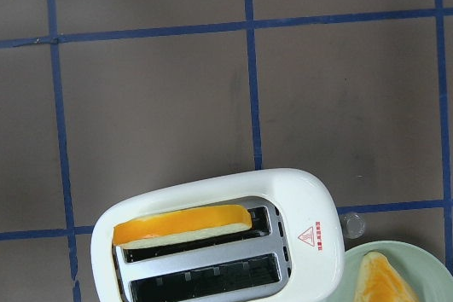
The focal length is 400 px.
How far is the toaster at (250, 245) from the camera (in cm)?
34.6
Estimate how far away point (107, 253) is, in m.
0.343
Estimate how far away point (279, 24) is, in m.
0.491
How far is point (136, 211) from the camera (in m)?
0.343
